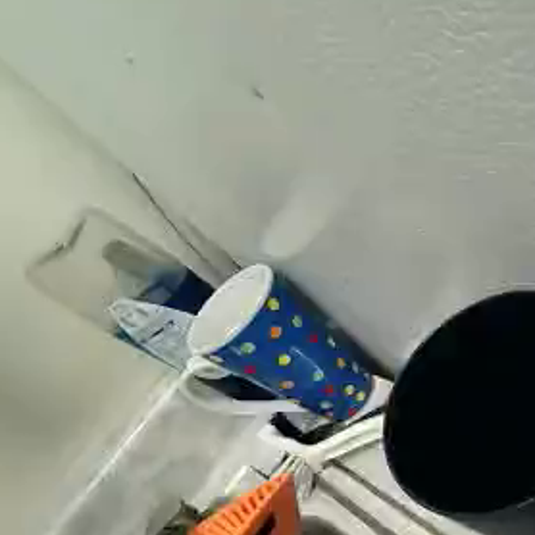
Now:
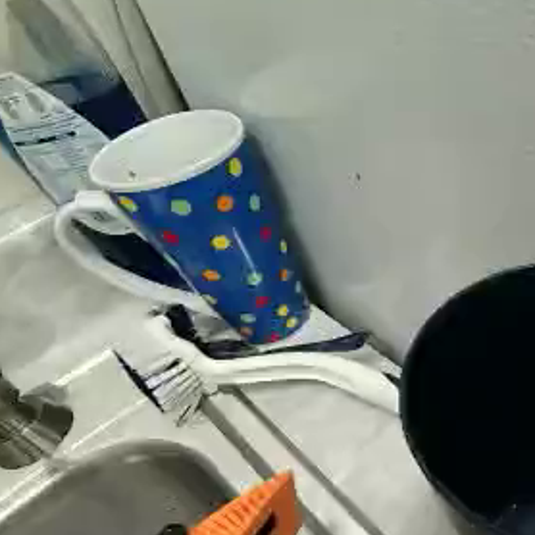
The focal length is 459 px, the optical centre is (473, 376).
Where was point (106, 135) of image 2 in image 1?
[192, 314]
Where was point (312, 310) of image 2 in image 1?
[375, 380]
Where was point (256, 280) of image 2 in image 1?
[320, 375]
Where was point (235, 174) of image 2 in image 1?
[275, 308]
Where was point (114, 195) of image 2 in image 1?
[206, 356]
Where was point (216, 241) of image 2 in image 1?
[281, 360]
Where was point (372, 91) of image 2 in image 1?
[323, 228]
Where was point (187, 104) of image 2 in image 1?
[238, 264]
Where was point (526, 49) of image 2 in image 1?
[378, 183]
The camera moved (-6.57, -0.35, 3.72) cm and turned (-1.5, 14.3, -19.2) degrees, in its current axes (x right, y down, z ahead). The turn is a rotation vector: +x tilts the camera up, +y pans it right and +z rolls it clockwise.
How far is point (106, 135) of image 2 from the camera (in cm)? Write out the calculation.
Same point in image 1: (192, 314)
Lens distortion: too large to triangulate
Estimated depth ≈ 28.7 cm
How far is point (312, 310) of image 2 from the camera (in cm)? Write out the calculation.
Same point in image 1: (375, 380)
Lens distortion: small
With the camera's turn undone = (375, 380) rotated by (1.5, -14.3, 19.2) degrees = (255, 312)
Disparity in x = 255 − 312 = -57 px
Pixels from centre = 255 − 473 = -218 px
Depth = (focal length × move right − pixels from centre × move ahead) / disparity = (459 × (-6.57) − (-218) × 3.72) / (-57) = (-3015.63 − (-810.96)) / (-57) = -2204.67 / (-57) = 38.7 cm
